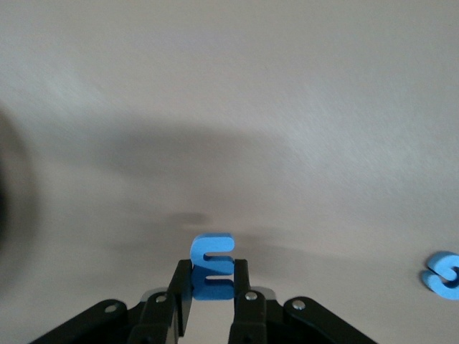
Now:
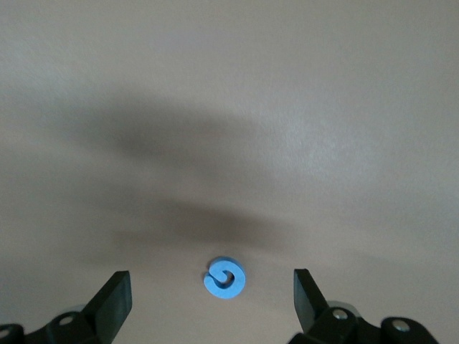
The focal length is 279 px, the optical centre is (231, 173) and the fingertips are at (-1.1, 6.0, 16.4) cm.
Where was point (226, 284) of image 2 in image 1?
[454, 283]
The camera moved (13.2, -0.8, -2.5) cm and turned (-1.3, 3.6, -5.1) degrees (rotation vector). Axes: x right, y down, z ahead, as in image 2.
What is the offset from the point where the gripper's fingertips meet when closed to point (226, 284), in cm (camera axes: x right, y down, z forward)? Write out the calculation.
In image 1: (454, 283)
Lens distortion: small
Corrected for the turn = (454, 283) rotated by (1.3, -3.6, 5.1) degrees = (415, 289)
Shift in x = 415 - 226 = 189 px
Pixels from centre = 415 - 231 = 184 px
Depth = (focal length · move right - pixels from centre · move ahead) / shift = (279 · 13.2 - 184 · (-2.5)) / 189 = (3682.8 - (-460)) / 189 = 4142.8 / 189 = 21.9 cm
Right of the camera = (x - centre x) · depth / focal length = (226 - 231) · 21.9 / 279 = -0.4 cm
Down from the camera = (y - centre y) · depth / focal length = (284 - 173) · 21.9 / 279 = 8.7 cm
Offset = (right, down, depth) - fingertips = (-0.4, 8.7, 21.9) - (-1.1, 6.0, 16.4) = (0.7, 2.7, 5.5) cm
Between the fingers? no
